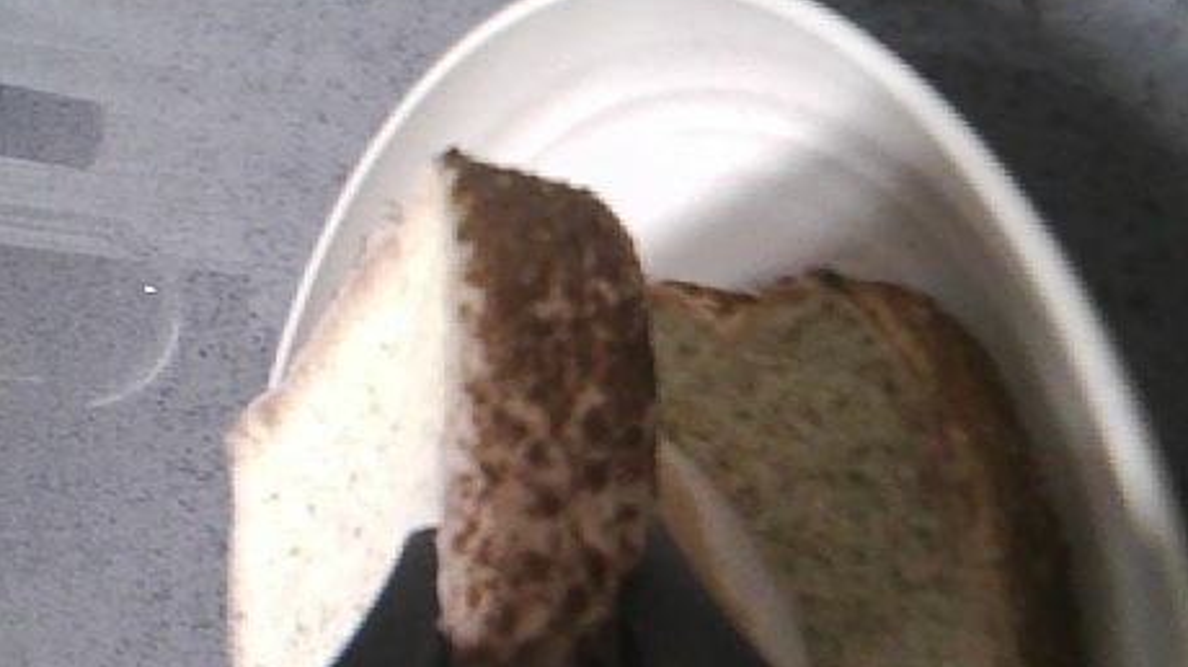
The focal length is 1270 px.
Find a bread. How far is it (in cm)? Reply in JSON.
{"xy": [848, 417], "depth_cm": 13.9}
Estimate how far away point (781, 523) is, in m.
0.145
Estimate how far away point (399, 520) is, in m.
0.150
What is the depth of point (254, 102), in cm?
34.9
